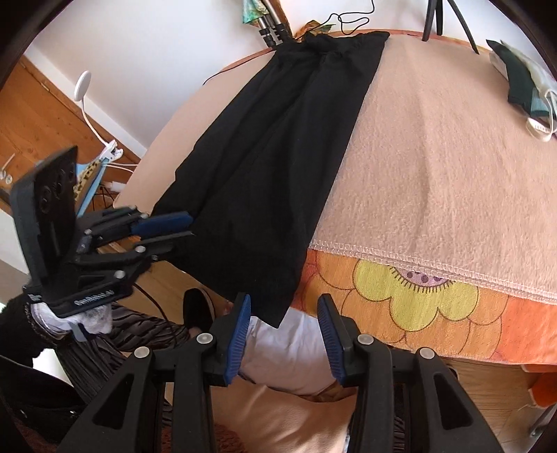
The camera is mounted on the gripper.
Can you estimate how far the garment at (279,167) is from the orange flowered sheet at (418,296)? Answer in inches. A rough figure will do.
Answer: 6 in
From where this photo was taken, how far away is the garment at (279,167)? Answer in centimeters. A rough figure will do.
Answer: 20 cm
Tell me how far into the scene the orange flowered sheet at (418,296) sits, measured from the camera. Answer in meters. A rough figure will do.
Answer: 0.12 m
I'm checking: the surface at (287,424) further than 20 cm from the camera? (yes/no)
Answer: yes
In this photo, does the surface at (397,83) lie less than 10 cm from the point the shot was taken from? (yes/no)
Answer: no
